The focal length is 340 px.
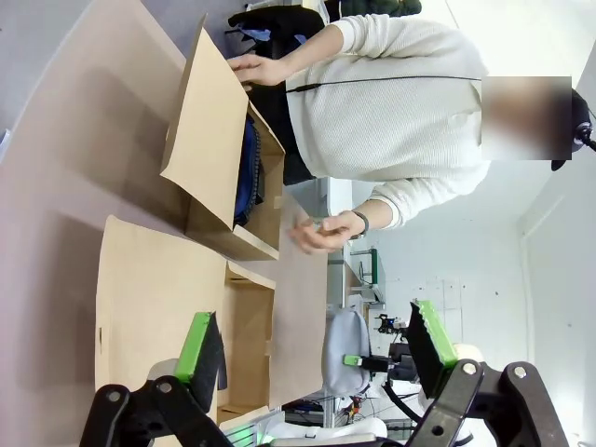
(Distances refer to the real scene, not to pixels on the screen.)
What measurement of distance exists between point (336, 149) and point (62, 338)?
0.774 m

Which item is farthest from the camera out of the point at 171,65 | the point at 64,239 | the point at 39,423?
the point at 171,65

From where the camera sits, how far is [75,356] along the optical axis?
320 mm

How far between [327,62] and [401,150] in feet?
1.031

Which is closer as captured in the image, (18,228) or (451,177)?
(18,228)

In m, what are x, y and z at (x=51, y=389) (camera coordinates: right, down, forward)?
(-0.259, 0.173, 0.273)

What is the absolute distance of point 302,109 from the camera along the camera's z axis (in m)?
0.898

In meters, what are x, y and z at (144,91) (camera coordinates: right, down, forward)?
(-0.248, -0.237, 0.507)

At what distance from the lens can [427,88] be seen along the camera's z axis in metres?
0.762

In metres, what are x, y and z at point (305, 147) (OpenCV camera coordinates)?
(0.044, -0.235, 0.935)

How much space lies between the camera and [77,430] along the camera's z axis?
289 mm

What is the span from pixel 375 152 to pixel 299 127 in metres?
0.225

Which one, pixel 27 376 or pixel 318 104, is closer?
pixel 27 376

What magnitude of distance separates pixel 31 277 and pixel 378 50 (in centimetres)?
87.6

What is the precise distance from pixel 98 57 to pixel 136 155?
167mm

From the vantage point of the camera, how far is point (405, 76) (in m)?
0.773

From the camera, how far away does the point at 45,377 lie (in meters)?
0.270

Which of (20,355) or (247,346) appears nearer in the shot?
(20,355)

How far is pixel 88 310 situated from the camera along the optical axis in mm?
356

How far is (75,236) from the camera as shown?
0.354 metres

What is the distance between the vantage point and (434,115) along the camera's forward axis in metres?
0.776

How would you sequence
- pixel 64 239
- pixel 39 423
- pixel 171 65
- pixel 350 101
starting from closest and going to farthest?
pixel 39 423, pixel 64 239, pixel 171 65, pixel 350 101

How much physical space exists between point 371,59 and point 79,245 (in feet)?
2.656
